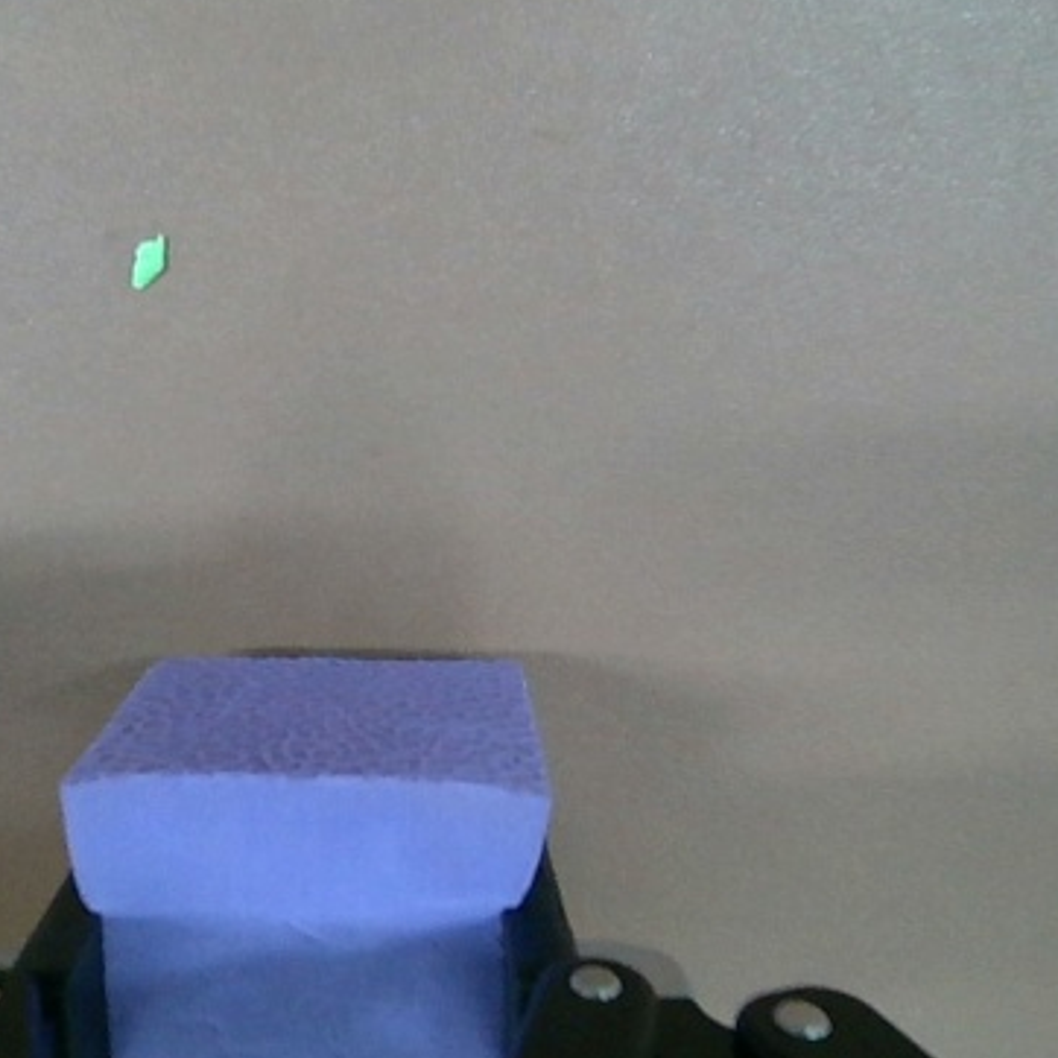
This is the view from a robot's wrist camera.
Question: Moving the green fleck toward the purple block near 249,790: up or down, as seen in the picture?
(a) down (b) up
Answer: (a)

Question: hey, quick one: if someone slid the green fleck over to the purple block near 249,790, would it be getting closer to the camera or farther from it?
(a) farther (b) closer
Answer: (b)

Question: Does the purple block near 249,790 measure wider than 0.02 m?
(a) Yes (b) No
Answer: (a)

